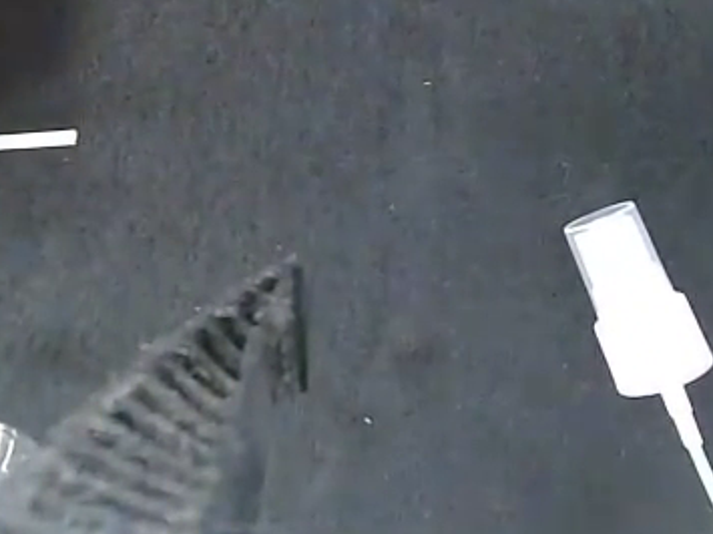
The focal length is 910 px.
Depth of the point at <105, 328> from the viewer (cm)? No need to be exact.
Somewhere near 22 cm.
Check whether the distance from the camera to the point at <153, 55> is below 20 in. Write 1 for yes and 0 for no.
1
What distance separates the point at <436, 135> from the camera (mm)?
Maybe 215 mm.
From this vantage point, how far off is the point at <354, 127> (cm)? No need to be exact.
It's roughly 21 cm from the lens.
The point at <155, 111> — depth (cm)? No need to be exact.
It's about 21 cm away.
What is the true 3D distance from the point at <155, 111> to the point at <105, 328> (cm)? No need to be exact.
About 5 cm, straight-line.
